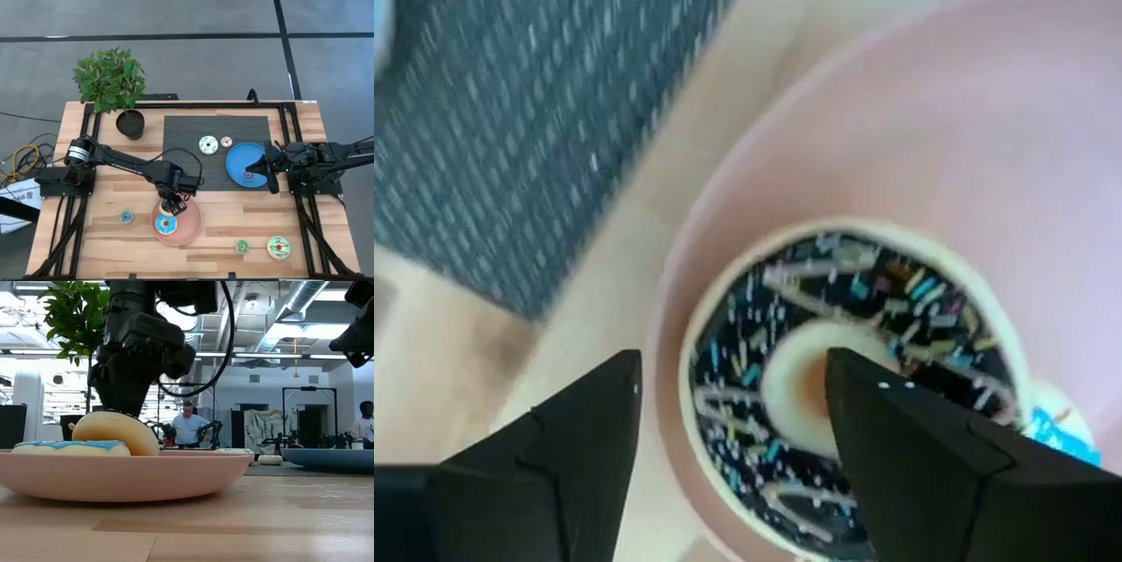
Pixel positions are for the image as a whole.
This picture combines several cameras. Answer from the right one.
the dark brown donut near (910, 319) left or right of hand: right
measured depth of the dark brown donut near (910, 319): 10.9cm
